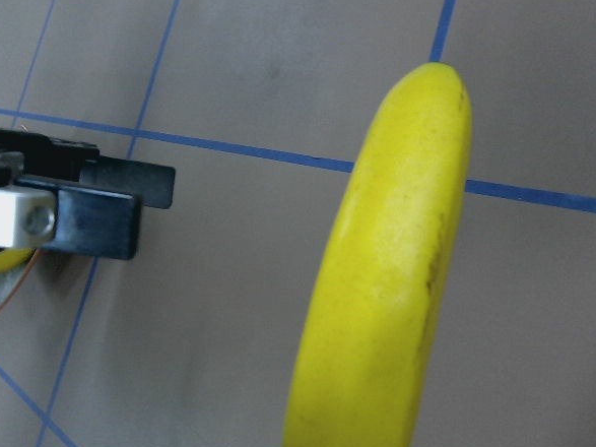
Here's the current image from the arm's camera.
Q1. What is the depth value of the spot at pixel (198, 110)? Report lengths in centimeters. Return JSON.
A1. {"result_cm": 56.7}

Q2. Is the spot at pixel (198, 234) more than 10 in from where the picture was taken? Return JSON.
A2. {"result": true}

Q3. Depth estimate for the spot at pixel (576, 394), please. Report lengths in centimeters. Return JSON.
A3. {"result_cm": 29.4}

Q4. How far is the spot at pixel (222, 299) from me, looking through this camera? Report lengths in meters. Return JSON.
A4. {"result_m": 0.482}

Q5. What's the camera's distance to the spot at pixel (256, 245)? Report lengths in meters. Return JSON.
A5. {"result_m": 0.470}

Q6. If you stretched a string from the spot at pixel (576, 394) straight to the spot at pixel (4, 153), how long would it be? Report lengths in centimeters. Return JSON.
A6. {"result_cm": 33.2}

